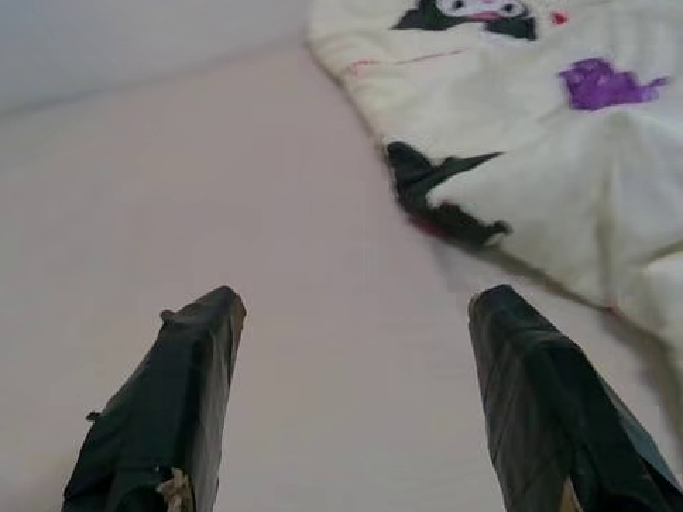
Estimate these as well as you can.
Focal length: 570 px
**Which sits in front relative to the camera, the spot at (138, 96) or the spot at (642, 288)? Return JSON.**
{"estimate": "spot at (642, 288)"}

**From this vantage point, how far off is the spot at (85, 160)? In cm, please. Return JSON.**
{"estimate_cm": 76.9}

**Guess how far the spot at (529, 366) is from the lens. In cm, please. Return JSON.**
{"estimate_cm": 7.9}

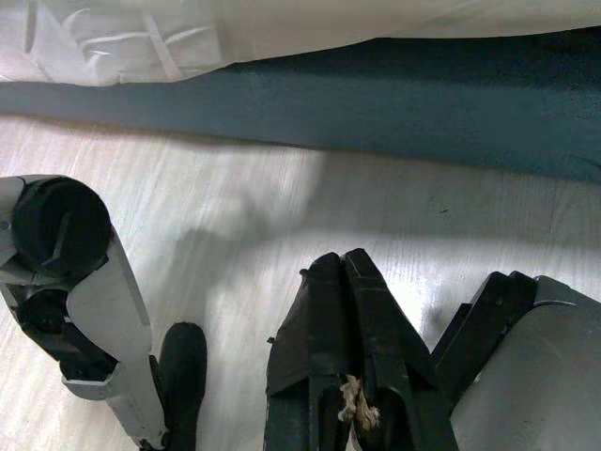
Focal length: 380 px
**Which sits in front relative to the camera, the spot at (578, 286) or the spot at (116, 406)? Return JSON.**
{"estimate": "spot at (116, 406)"}

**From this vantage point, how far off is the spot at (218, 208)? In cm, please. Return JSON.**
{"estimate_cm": 62.0}

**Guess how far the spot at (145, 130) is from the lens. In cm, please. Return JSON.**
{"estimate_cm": 68.9}

